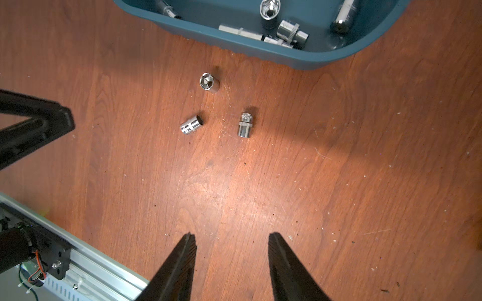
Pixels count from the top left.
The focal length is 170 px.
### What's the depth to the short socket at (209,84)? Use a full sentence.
The short socket at (209,84) has a depth from the camera of 19.4 cm.

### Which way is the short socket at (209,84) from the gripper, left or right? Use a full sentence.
Relative to the gripper, the short socket at (209,84) is on the left.

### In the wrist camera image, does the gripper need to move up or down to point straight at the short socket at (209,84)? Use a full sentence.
The gripper, to aim squarely at the short socket at (209,84), must move in the image up.

